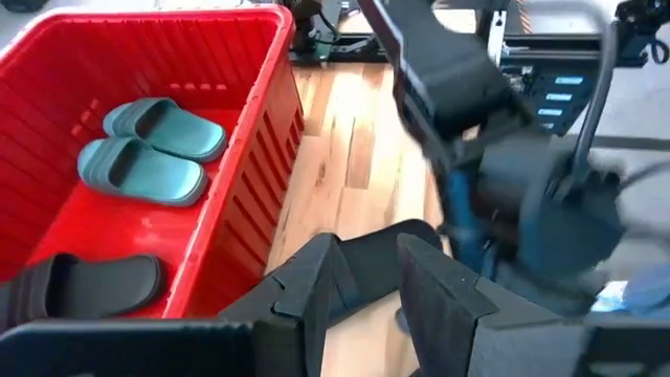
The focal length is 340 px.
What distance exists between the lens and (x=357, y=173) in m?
0.57

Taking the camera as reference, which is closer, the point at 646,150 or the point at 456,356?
the point at 456,356

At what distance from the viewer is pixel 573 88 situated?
692 millimetres

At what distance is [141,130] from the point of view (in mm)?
610

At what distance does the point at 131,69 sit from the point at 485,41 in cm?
65.6

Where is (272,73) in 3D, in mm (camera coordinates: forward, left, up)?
(421, 80, 146)

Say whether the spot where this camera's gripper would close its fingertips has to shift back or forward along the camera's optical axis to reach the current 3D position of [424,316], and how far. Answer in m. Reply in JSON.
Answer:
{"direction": "back", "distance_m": 0.027}

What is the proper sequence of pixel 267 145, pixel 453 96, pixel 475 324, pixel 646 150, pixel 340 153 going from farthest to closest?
pixel 646 150
pixel 340 153
pixel 267 145
pixel 453 96
pixel 475 324

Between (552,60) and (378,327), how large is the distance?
60.5 centimetres

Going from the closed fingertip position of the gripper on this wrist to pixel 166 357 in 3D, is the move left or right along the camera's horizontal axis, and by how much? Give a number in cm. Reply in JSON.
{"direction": "left", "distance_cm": 2.8}

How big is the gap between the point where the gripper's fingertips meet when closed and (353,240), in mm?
382

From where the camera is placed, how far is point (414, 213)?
0.52 m

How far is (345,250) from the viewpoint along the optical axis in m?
0.47

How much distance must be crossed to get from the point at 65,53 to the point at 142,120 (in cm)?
15.4

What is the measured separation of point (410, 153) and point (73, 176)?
1.989 feet

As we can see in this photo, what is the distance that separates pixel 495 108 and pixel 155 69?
594 millimetres

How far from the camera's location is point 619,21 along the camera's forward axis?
0.61m

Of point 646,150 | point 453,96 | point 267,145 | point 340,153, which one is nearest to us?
point 453,96

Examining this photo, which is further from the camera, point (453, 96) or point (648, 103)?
point (648, 103)

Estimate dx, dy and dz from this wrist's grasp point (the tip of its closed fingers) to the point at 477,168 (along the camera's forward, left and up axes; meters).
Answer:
(0.125, -0.088, 0.035)

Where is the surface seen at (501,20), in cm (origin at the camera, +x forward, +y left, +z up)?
(59.3, -29.1, 30.2)

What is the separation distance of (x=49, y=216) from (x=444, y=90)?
2.189 feet

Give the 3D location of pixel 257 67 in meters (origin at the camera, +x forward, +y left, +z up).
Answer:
(0.564, 0.134, 0.207)

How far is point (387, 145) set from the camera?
0.60 meters

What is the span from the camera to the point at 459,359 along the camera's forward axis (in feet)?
0.21

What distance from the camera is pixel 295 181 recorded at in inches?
23.00

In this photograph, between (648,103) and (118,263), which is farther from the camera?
(648,103)
